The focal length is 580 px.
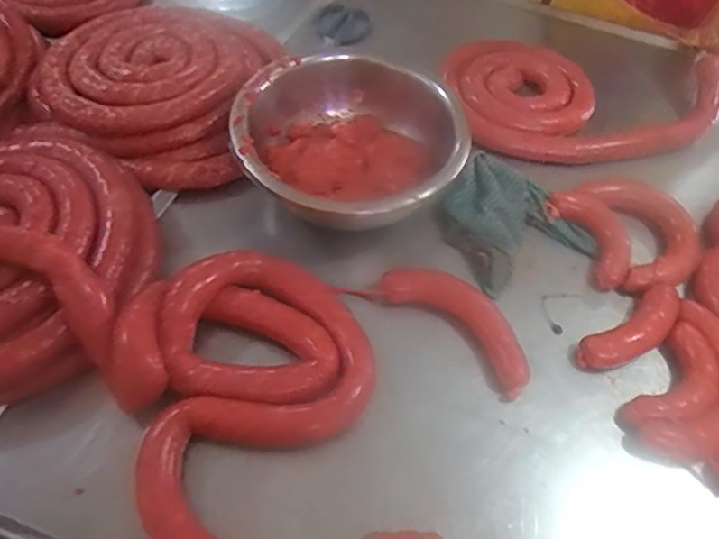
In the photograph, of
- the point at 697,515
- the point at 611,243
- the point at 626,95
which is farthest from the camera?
the point at 626,95

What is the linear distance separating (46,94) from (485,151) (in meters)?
0.592

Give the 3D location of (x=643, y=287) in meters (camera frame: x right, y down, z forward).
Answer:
(0.359, 0.023, 0.698)

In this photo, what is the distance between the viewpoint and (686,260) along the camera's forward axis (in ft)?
2.324

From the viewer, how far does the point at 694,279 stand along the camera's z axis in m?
0.705

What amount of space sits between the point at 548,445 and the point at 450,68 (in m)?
0.599

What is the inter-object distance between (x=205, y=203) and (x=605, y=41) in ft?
2.949

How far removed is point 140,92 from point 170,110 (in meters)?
0.045

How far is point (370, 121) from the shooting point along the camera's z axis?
85.3 cm

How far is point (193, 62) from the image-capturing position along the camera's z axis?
816 millimetres

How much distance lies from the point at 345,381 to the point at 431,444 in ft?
0.374

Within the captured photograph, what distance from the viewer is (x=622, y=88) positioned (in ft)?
3.946

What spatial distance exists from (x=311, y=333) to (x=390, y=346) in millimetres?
96

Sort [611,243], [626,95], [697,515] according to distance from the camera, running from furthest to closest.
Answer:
[626,95] > [611,243] > [697,515]

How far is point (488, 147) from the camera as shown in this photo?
79.2 cm

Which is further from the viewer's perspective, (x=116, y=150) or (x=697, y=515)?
(x=116, y=150)

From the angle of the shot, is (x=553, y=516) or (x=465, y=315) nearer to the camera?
(x=553, y=516)

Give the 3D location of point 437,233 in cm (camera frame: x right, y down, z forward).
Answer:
(10.5, -4.7, 76.5)

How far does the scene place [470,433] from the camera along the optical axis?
2.001 feet

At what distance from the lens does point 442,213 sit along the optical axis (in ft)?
2.515

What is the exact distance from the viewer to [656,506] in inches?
22.57

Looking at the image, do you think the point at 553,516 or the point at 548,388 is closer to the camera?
the point at 553,516

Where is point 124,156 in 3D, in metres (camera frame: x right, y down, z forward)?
(-0.299, -0.144, 0.769)
